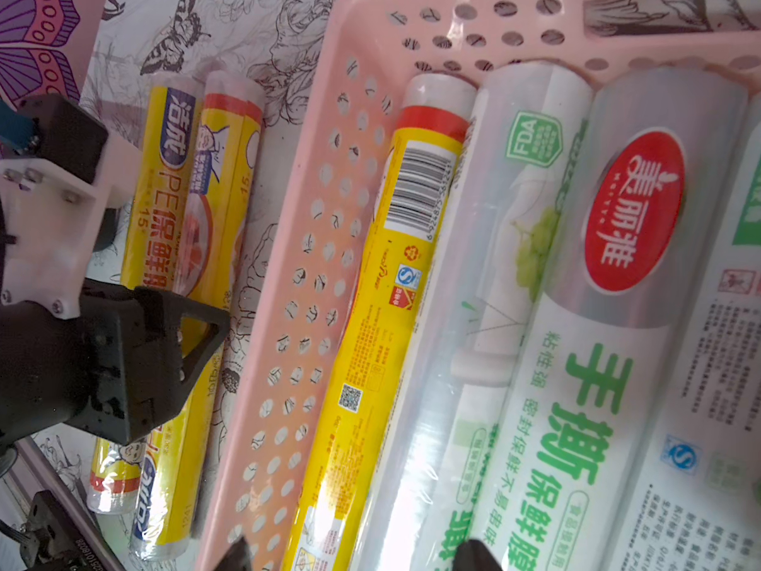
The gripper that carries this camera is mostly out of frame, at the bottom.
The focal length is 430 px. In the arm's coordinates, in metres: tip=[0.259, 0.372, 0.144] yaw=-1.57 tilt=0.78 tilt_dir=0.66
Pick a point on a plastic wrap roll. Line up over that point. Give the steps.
Plastic wrap roll: pixel (535, 99)
Going straight down, the gripper lands at: (471, 487)
Gap right in the image ≈ 0.031 m
Gap up in the image ≈ 0.141 m
Image right, in the arm's axes = (cos(yaw), sin(yaw)) = (cos(-1.57), sin(-1.57)) = (0.001, -1.000)
Image up, in the arm's axes = (-sin(yaw), cos(yaw)) = (1.000, 0.001)
Move = gap right × image right + gap up × image up = 0.031 × (0.001, -1.000) + 0.141 × (1.000, 0.001) = (0.141, -0.031) m
Goal = tip + move = (0.259, 0.372) + (0.141, -0.031) = (0.400, 0.341) m
Length of the move = √(0.141² + (-0.031)²) = 0.144 m
Lined up to begin with (within 0.02 m)? 0.144 ≥ 0.02, so no
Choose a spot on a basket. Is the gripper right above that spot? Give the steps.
Basket: pixel (455, 12)
Going straight down, the gripper lands at: (471, 487)
Gap right in the image ≈ 0.007 m (measured in the arm's xy plane; from this camera angle, the point appears left of the landing spot)
Gap up in the image ≈ 0.169 m
Image right, in the arm's axes = (cos(yaw), sin(yaw)) = (cos(-1.57), sin(-1.57)) = (0.001, -1.000)
Image up, in the arm's axes = (-sin(yaw), cos(yaw)) = (1.000, 0.001)
Move = gap right × image right + gap up × image up = 0.007 × (0.001, -1.000) + 0.169 × (1.000, 0.001) = (0.169, -0.007) m
Goal = tip + move = (0.259, 0.372) + (0.169, -0.007) = (0.428, 0.365) m
Length of the move = √(0.169² + (-0.007)²) = 0.169 m
Lined up (within 0.02 m)? 0.169 ≥ 0.02, so no
